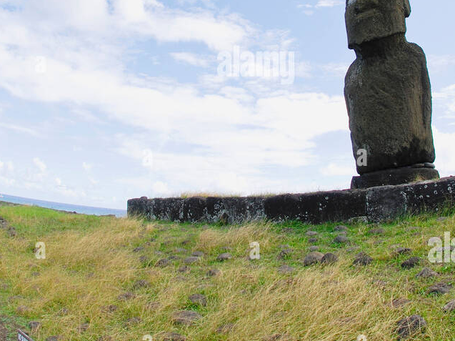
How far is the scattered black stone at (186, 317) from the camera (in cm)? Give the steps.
Edge pixels: (172, 316), (201, 318)
Actual size ≈ 23.6 cm
Size in pixels = √((201 - 172)² + (318 - 316)²) = 29 px
Focal length ≈ 560 px
Depth = focal length × actual size / size in pixels = 560 × 23.6 / 29 = 455.7 cm
